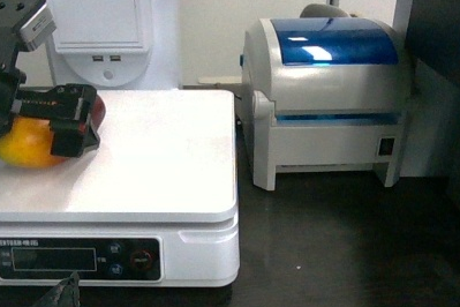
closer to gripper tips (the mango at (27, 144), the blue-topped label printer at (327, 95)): The mango
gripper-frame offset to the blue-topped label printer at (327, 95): 10.0 cm to the right / 9.7 cm down / 40.5 cm forward
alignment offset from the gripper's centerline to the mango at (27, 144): 17.2 cm to the left / 9.3 cm down
